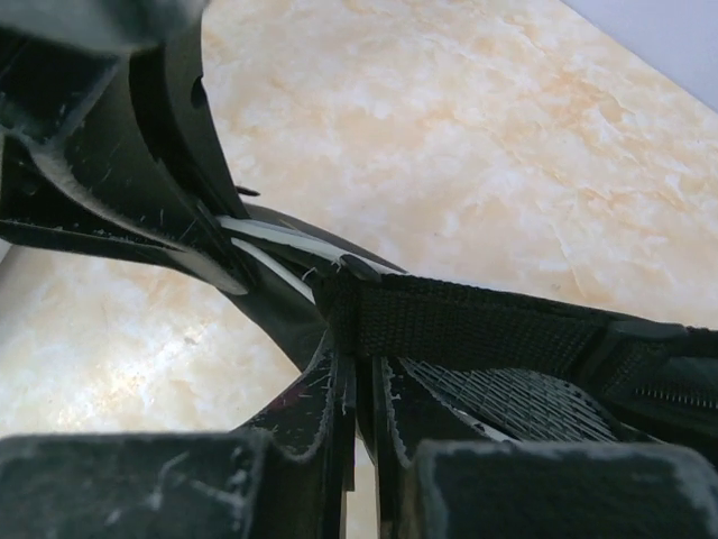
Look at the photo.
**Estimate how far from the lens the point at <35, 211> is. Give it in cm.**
About 12.8 cm.

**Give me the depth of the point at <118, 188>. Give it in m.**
About 0.102 m.

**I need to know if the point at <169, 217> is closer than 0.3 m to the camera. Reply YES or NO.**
YES.

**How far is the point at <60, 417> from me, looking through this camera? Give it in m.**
About 0.328 m.

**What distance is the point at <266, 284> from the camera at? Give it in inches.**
About 6.6 in.

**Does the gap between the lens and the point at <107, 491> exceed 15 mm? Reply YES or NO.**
YES.

